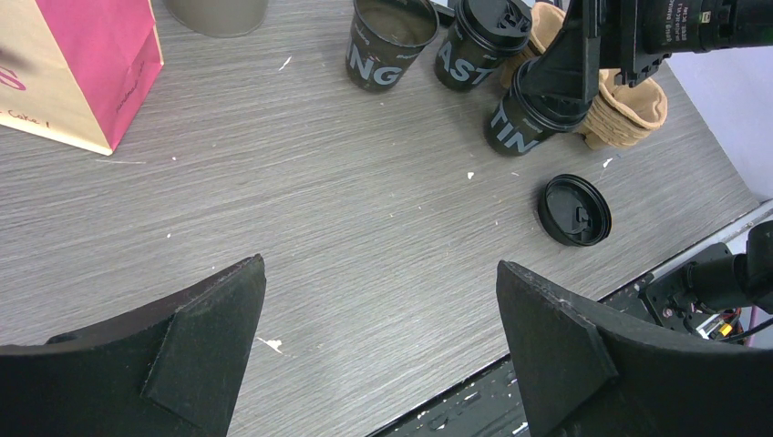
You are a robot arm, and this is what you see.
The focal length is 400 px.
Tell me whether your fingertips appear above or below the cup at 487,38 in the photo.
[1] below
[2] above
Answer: 1
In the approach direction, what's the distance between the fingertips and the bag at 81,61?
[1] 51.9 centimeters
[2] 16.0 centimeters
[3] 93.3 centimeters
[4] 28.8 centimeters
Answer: 2
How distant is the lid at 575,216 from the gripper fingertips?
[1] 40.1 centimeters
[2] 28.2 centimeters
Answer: 1
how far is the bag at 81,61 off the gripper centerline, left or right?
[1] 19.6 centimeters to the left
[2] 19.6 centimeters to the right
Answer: 1
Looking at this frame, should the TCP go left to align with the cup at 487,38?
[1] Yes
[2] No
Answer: 2
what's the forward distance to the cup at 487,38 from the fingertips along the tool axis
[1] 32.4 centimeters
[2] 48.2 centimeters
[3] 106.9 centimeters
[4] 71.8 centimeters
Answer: 1
